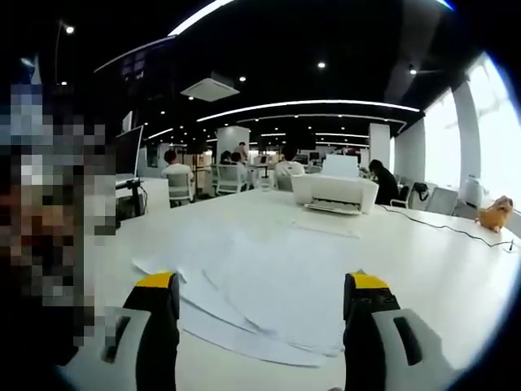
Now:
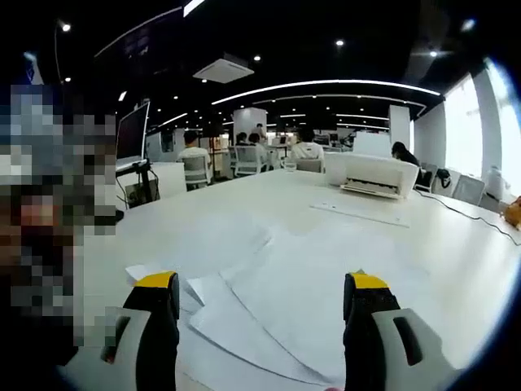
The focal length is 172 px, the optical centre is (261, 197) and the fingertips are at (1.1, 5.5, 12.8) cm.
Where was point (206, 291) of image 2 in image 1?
[194, 293]
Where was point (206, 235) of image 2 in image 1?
[190, 243]
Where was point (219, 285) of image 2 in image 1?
[206, 287]
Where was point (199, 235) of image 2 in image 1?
[185, 243]
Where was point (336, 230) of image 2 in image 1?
[301, 243]
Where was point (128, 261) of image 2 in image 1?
[127, 265]
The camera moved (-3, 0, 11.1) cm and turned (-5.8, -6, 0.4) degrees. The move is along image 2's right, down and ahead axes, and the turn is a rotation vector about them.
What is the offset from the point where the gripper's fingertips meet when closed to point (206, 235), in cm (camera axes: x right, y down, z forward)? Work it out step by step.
Same point in image 1: (190, 243)
Lens distortion: too large to triangulate
Estimated depth ≈ 31.7 cm
Right of the camera ≈ -10.7 cm
Down from the camera ≈ 7.2 cm
Offset = (right, down, depth) − fingertips = (-10.7, 7.2, 31.7) − (1.1, 5.5, 12.8) = (-11.8, 1.7, 18.9) cm
Between the fingers? no
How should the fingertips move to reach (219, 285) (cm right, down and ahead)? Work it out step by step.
Same point in image 1: (206, 287)
Lens distortion: too large to triangulate
Estimated depth ≈ 19.1 cm
Right of the camera ≈ -5.2 cm
Down from the camera ≈ 11.0 cm
Offset = (right, down, depth) − fingertips = (-5.2, 11.0, 19.1) − (1.1, 5.5, 12.8) = (-6.3, 5.5, 6.3) cm
Between the fingers? no
